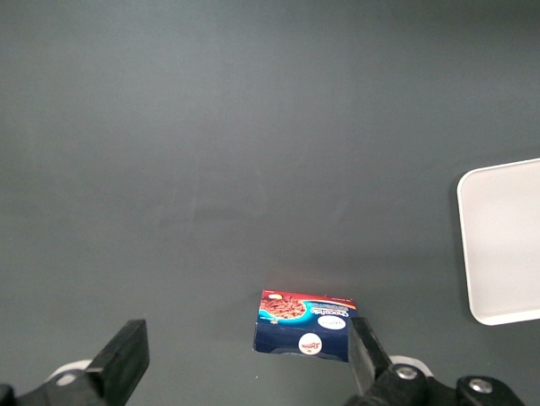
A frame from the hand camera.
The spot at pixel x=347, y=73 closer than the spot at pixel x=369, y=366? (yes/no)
No.

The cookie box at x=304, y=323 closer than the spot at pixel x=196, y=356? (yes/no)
Yes.

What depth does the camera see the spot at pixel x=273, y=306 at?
Approx. 53.4 centimetres.

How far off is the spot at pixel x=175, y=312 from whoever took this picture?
Approx. 60.8 centimetres.

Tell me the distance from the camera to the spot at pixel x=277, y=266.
Approx. 59.0 centimetres.

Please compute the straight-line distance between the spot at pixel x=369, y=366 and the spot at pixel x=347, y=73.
Approx. 51.3 centimetres.

